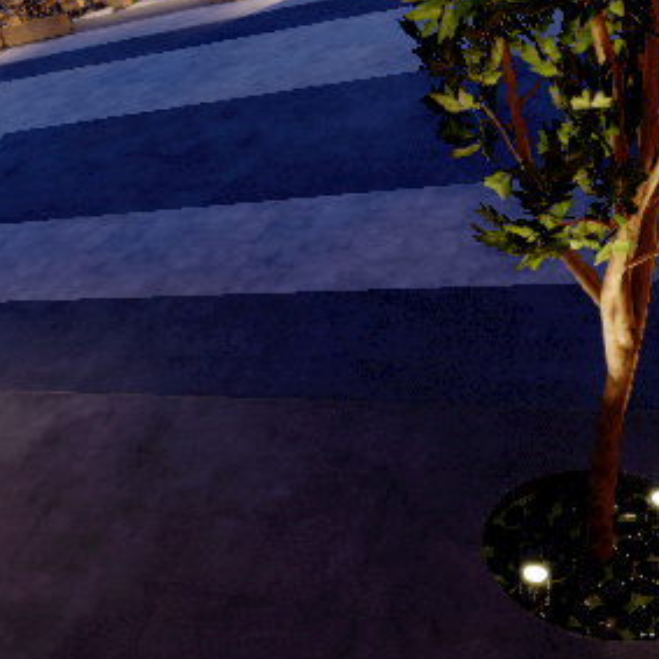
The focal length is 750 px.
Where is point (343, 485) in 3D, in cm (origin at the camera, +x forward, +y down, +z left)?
(415, 88, -6)

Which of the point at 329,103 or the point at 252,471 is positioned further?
the point at 329,103

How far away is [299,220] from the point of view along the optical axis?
8.10 metres

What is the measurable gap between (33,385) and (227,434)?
8.17 ft

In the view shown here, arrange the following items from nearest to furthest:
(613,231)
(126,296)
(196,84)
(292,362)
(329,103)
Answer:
(613,231) → (292,362) → (126,296) → (329,103) → (196,84)

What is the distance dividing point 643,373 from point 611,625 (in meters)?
2.25

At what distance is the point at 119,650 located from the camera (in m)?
3.37

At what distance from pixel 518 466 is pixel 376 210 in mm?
4339

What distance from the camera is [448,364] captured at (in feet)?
18.4

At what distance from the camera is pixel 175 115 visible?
40.1 ft

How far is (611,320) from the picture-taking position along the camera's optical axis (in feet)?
9.48

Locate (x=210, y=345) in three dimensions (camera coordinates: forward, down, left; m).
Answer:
(6.31, 0.15, 1.04)

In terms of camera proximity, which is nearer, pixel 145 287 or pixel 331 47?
pixel 145 287

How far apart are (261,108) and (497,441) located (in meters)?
8.53

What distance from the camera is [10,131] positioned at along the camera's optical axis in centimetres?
1351

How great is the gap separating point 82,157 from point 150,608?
30.4ft

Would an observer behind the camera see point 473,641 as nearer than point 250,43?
Yes

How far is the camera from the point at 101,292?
24.5 ft

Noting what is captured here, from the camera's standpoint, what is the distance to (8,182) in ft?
36.2

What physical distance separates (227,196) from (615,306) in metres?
6.72

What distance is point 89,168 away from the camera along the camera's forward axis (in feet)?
35.6

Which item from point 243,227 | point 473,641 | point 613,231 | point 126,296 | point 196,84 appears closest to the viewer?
point 613,231

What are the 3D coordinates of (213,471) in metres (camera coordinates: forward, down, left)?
(4.37, 0.86, 0.71)
